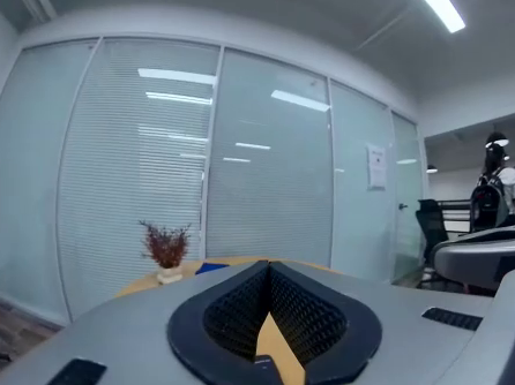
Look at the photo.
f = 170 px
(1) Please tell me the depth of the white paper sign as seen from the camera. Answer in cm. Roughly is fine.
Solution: 170cm
